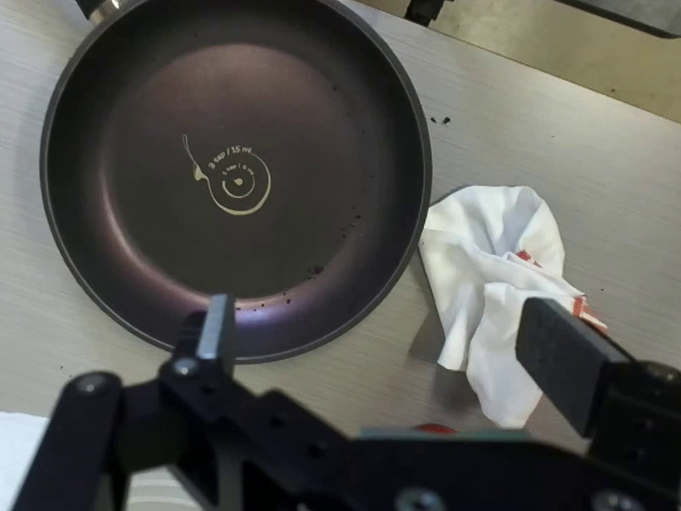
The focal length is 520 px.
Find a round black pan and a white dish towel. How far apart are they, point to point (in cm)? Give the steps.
Round black pan: at (237, 151), depth ≈ 47.7 cm
White dish towel: at (489, 245), depth ≈ 48.3 cm
Gap across the image ≈ 24.9 cm
Depth gap = 48.3 - 47.7 = 0.6 cm
Total distance = √(gap across the image² + depth gap²) = √(24.9² + 0.6²) = 24.9 cm
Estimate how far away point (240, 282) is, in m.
0.505
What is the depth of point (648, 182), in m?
0.464
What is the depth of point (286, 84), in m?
0.463
